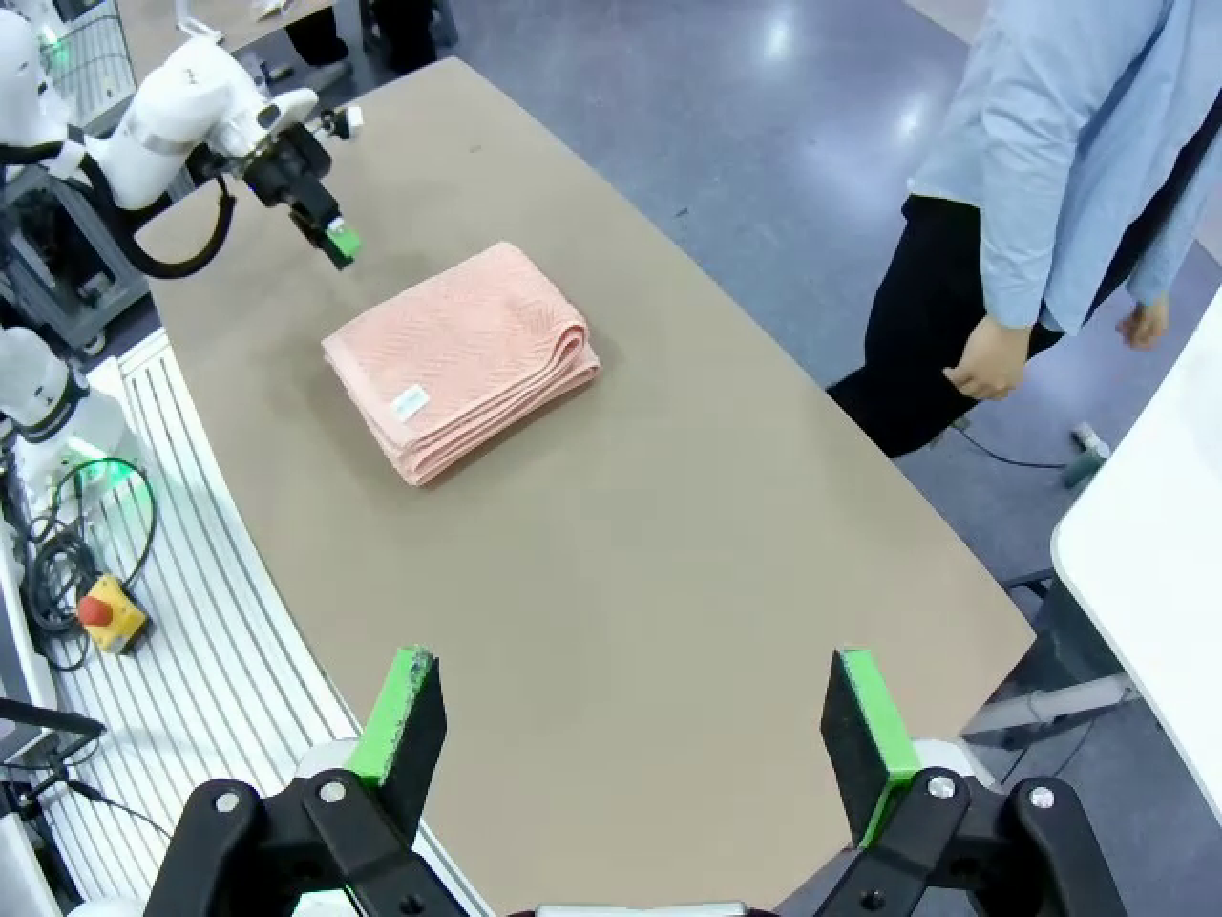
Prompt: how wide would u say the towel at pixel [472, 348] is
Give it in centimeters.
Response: 24.0

